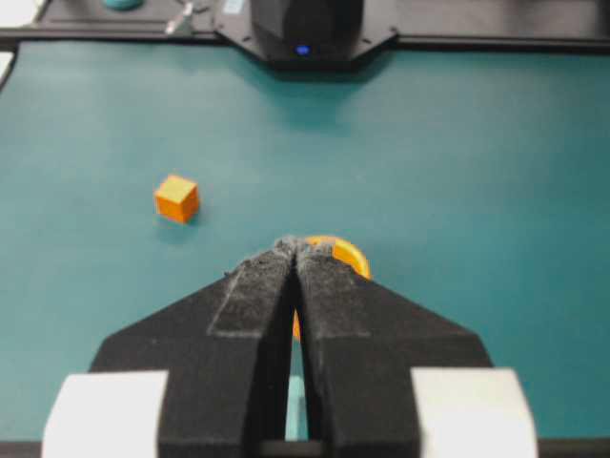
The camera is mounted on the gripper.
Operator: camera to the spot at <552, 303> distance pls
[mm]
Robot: 465 millimetres.
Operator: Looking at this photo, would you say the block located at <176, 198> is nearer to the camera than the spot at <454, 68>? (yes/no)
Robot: Yes.
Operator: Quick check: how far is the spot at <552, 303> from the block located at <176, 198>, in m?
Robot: Close to 0.299 metres.
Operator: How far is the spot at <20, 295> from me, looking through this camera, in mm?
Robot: It's about 453 millimetres away.
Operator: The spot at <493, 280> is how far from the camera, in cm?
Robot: Roughly 47.9 centimetres from the viewpoint.
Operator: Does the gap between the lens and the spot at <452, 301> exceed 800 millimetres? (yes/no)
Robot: No.
